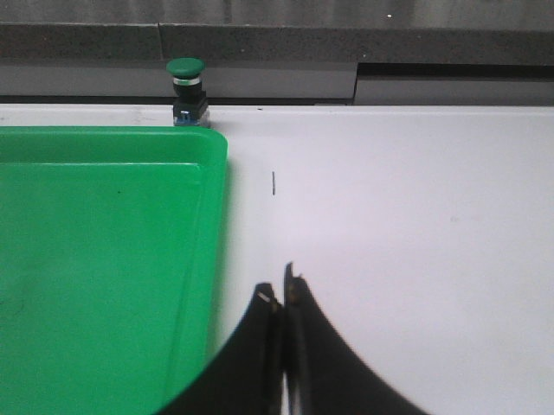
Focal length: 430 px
Query: From the wrist camera, does the green tray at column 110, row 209 show up left or right of the gripper?
Result: Left
Query: Ignoring left-right and up-down, how far ahead of the fingers along the tool axis is the green tray?
Result: 0.23 m
